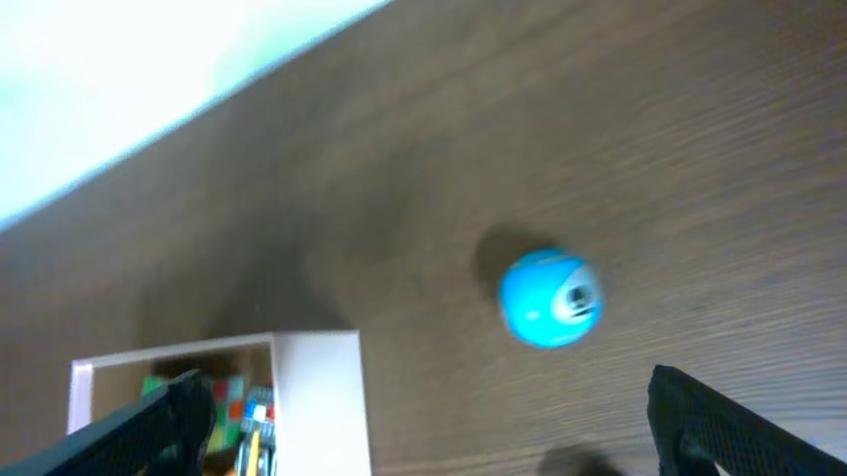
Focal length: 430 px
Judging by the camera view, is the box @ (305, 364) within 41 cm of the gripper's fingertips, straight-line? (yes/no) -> Yes
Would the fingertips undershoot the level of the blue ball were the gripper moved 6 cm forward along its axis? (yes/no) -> Yes
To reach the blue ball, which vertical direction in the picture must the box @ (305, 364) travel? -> up
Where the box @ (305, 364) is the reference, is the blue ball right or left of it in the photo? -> right
